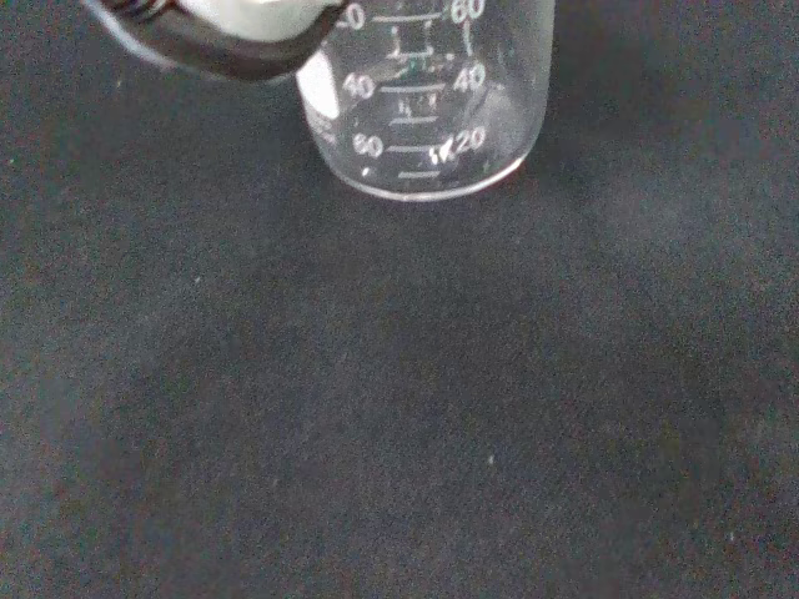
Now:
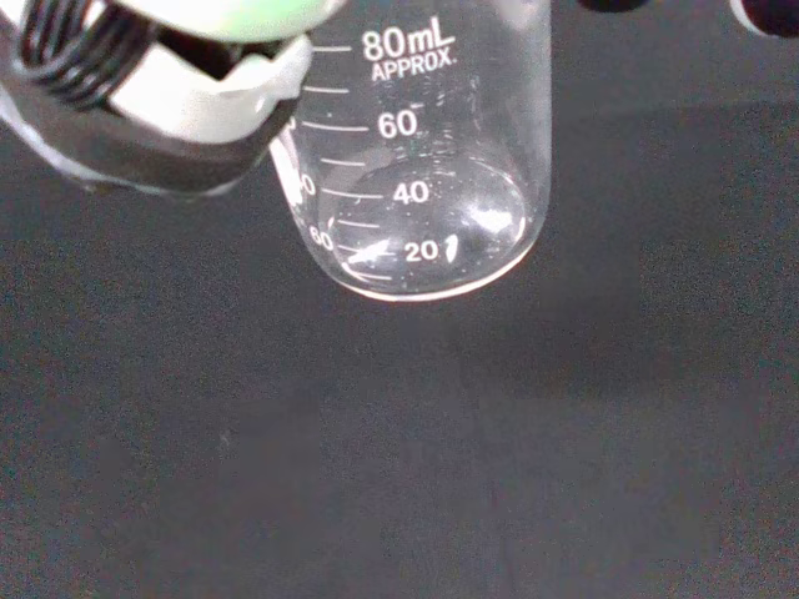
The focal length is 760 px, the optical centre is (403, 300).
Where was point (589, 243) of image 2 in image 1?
out of view
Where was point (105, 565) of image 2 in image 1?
out of view
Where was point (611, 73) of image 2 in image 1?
out of view
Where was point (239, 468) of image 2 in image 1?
[139, 118]
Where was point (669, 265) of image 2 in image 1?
out of view
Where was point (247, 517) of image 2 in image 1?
[157, 164]
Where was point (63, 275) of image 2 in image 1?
out of view
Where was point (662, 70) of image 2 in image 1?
out of view
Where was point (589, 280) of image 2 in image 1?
out of view
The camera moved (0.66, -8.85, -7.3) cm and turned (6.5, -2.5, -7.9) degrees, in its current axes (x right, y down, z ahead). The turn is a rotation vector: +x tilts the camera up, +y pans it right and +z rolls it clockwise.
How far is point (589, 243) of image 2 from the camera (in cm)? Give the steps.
Match in image 1: out of view, so can't triangulate
Depth by eye ≈ 35.2 cm
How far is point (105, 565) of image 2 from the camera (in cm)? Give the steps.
Match in image 1: out of view, so can't triangulate
Depth by eye ≈ 23.8 cm
